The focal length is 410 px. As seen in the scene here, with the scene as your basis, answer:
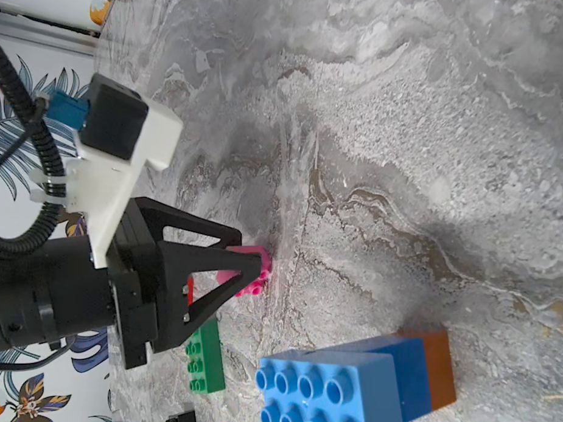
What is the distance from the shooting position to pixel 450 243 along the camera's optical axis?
192 millimetres

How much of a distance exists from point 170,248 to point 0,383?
0.640 m

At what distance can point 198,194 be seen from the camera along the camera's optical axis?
428mm

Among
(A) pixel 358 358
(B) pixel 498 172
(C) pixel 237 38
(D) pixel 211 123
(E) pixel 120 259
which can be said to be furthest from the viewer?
(D) pixel 211 123

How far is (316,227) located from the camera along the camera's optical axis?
27.6cm

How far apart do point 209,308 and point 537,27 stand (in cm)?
23.2

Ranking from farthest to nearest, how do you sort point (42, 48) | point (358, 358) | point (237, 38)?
point (42, 48)
point (237, 38)
point (358, 358)

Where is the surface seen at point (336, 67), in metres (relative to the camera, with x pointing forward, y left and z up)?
(0.266, -0.035, 0.082)

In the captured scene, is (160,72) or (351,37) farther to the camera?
(160,72)

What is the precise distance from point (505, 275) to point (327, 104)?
15.0cm

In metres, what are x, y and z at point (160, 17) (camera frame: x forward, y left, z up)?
(0.526, 0.143, 0.212)

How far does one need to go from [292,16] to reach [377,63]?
95mm

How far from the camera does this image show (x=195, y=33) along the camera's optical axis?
17.43 inches

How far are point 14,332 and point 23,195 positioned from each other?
0.616 meters

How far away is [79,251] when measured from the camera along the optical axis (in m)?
0.250

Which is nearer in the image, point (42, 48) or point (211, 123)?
point (211, 123)

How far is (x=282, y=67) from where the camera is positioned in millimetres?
314

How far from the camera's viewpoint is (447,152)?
0.649ft

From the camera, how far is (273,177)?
319 mm

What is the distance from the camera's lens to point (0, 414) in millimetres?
676

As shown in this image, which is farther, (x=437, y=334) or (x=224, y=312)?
(x=224, y=312)

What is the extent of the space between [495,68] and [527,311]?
0.098 meters

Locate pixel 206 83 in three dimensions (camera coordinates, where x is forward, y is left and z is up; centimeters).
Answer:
(42.0, 7.2, 11.3)
